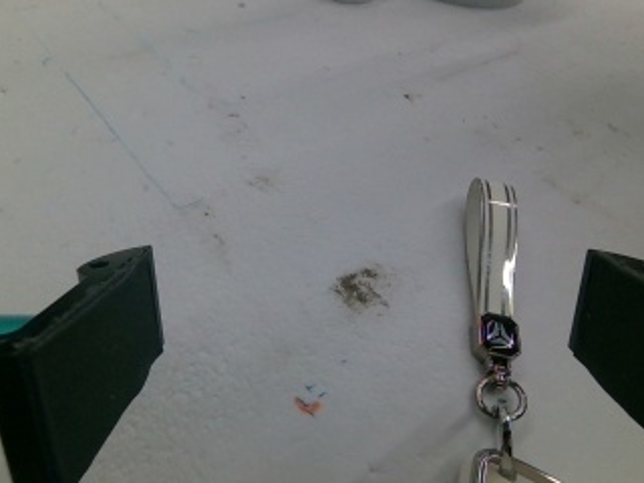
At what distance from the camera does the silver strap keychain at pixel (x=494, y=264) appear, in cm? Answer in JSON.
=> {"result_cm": 18.7}
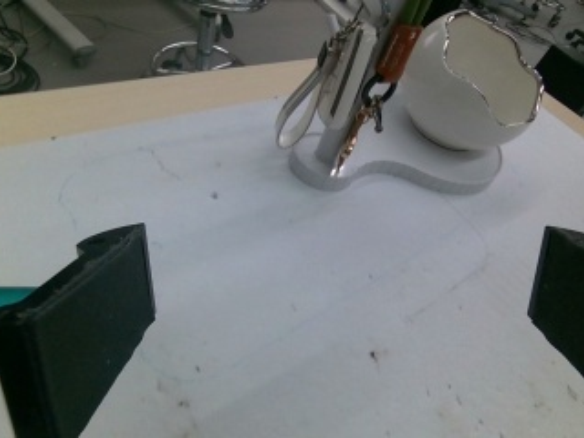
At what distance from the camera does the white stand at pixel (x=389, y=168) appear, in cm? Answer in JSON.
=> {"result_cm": 35.8}
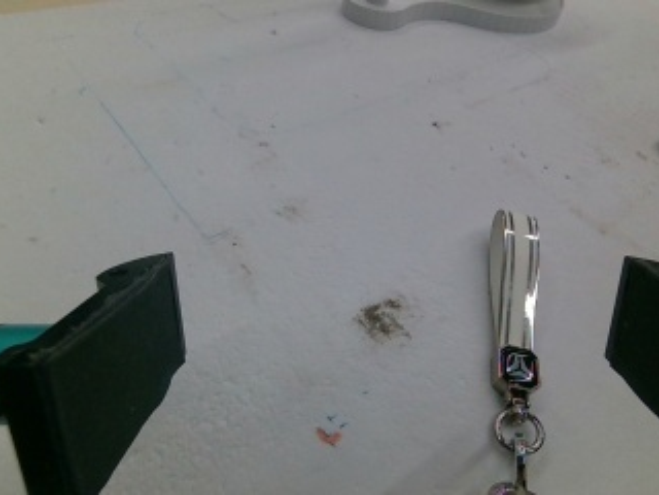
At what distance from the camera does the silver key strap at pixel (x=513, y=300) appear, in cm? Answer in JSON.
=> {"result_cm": 19.0}
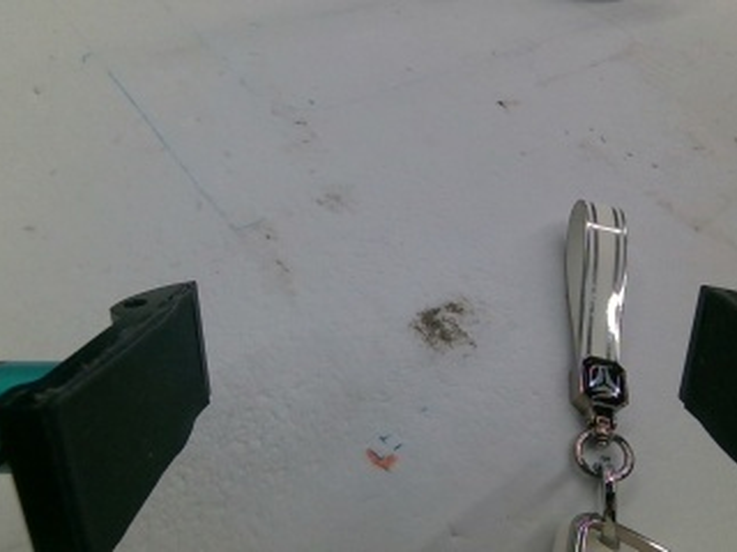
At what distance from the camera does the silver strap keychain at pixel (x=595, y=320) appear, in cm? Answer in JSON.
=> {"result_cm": 17.8}
